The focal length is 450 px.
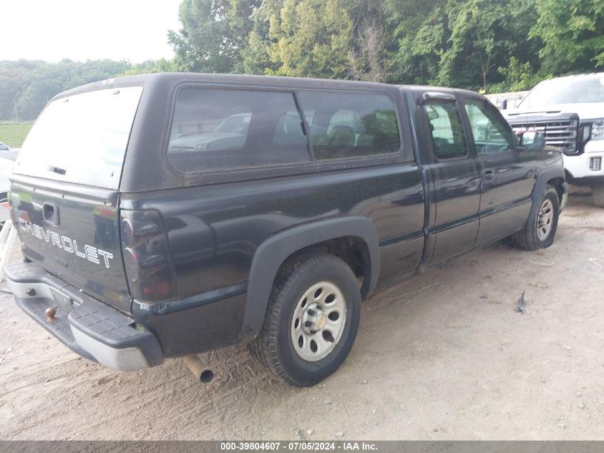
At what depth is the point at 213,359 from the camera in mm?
3299

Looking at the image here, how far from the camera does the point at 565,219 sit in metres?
6.77

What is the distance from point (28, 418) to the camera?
2753mm

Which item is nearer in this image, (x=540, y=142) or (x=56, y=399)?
(x=56, y=399)

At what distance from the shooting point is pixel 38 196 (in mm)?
2763

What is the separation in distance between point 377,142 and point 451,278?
205 cm

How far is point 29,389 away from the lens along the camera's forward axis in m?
3.04

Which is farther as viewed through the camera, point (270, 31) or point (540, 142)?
point (270, 31)

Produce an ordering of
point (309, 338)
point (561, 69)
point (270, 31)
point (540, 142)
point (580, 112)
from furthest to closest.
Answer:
point (270, 31) → point (561, 69) → point (580, 112) → point (540, 142) → point (309, 338)

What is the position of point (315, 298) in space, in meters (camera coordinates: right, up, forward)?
(0.09, -0.47, 2.90)

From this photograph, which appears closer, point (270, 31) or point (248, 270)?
point (248, 270)

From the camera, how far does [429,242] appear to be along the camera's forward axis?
362 cm

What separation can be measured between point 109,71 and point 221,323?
166 ft

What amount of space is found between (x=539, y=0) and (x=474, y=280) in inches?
596

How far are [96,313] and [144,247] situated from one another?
23.8 inches

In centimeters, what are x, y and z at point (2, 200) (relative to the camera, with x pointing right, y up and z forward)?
(-430, 37, 643)

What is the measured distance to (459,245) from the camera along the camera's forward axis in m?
3.98

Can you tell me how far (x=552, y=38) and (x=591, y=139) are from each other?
1067 cm

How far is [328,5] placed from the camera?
85.8ft

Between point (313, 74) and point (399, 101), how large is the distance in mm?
24897

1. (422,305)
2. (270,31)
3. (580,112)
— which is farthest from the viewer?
(270,31)

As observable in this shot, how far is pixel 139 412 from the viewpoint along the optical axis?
109 inches

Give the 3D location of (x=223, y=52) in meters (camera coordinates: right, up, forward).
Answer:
(-6.69, 14.84, 38.19)
